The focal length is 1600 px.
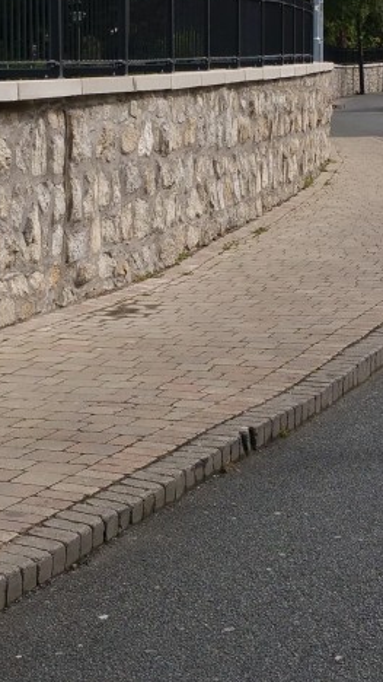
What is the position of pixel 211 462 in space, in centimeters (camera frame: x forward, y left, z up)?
(626, -8, -47)

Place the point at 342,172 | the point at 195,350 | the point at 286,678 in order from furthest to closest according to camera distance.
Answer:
the point at 342,172
the point at 195,350
the point at 286,678

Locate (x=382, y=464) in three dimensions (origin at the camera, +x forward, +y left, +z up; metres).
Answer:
(6.44, -0.77, -0.49)

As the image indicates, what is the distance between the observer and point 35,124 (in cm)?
927

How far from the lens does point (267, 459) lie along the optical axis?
6.55 meters

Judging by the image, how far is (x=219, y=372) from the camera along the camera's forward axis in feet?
25.6

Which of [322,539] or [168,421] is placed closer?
[322,539]

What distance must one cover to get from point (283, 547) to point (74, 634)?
1005 mm

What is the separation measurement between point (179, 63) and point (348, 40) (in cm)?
6053

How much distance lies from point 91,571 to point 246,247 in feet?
25.9

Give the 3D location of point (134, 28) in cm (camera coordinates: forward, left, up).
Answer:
(1144, 41, 225)

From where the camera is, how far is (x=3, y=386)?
7504mm

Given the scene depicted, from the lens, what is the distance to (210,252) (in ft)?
41.2

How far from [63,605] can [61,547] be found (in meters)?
0.29

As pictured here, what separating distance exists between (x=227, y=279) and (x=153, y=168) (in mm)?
1001

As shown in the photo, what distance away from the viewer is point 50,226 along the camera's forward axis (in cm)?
957

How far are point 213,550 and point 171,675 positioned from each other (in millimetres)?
1111

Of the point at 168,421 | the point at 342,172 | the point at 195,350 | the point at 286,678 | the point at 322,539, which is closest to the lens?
the point at 286,678

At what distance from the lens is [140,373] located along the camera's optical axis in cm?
780

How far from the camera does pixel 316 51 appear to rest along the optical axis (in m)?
33.0

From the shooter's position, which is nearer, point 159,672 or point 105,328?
point 159,672

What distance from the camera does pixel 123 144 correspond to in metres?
10.7

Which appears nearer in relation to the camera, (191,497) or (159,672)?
(159,672)
